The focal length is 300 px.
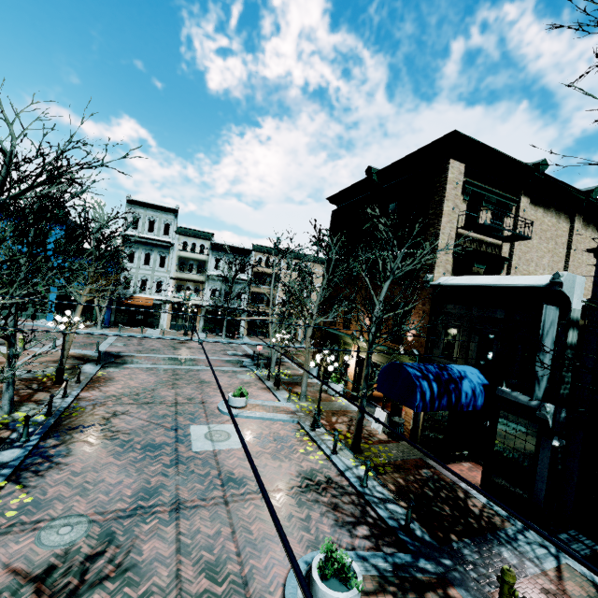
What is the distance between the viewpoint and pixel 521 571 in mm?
7383

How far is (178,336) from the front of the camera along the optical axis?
31766mm

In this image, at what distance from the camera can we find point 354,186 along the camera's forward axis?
793 inches

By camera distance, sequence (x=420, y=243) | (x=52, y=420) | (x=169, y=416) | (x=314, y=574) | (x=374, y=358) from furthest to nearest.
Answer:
(x=374, y=358), (x=420, y=243), (x=169, y=416), (x=52, y=420), (x=314, y=574)

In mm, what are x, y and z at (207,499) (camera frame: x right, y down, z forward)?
(-2611, 5745, 8570)

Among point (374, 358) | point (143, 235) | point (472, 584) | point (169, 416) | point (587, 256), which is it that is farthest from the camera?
point (143, 235)

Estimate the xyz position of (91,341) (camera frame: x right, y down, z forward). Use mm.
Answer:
(-17437, 3566, 25078)

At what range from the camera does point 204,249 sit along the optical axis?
120ft

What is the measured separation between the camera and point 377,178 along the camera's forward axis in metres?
18.0

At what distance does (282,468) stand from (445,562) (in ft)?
17.4

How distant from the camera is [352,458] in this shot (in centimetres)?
1166

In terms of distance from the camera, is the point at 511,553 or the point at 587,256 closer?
the point at 511,553

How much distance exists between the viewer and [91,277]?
16.5 m

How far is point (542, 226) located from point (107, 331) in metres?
35.8

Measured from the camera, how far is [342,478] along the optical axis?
10.5 meters

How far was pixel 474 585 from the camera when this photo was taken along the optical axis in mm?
6809

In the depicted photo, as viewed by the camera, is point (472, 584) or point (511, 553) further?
point (511, 553)

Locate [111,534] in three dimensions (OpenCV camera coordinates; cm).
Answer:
(-438, 552, 700)

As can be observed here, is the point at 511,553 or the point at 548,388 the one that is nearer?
the point at 511,553

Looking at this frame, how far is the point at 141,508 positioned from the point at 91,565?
170cm

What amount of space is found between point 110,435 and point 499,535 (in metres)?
13.1

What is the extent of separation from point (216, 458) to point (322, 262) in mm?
34312

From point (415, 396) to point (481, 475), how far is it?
488cm
